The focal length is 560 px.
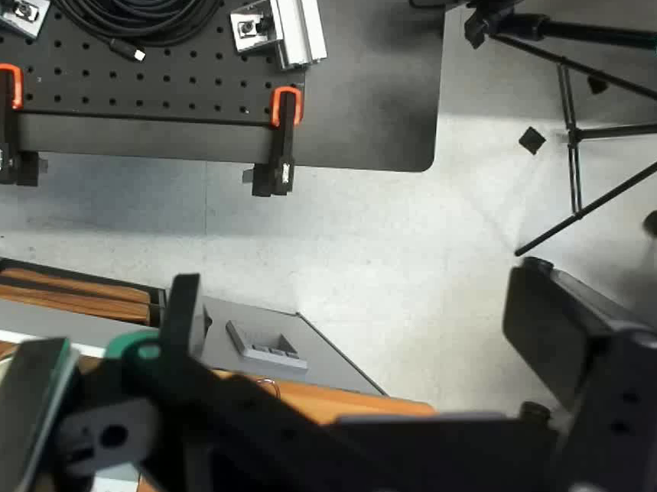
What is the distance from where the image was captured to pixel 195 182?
1.247 meters

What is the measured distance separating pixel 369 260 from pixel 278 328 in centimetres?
38.1

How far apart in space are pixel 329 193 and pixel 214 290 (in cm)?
35.5

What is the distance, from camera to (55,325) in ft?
2.430

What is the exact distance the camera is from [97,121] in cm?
52.4

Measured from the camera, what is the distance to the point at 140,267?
1235 millimetres

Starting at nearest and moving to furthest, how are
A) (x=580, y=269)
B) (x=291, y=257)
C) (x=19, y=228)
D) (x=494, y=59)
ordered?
(x=19, y=228), (x=291, y=257), (x=494, y=59), (x=580, y=269)

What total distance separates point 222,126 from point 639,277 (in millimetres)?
1437

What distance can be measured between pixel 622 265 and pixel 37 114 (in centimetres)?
153.2

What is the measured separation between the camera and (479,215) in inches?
57.34

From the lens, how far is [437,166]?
1410mm

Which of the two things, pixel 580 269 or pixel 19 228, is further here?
pixel 580 269

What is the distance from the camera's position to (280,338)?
3.248ft

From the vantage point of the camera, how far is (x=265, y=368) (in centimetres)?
80.6

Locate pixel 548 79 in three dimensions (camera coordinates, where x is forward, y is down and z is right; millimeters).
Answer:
(1468, -418, 546)

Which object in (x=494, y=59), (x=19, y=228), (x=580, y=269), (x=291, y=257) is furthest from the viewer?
(x=580, y=269)

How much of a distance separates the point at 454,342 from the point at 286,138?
1055 millimetres

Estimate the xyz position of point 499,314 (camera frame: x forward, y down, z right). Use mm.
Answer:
(1504, 176, 434)

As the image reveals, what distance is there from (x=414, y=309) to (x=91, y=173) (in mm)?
835

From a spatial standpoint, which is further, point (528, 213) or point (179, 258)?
point (528, 213)

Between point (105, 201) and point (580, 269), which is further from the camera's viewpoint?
point (580, 269)

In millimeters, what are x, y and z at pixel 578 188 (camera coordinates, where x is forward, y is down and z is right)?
(1383, -136, 580)

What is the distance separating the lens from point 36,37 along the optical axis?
0.508m
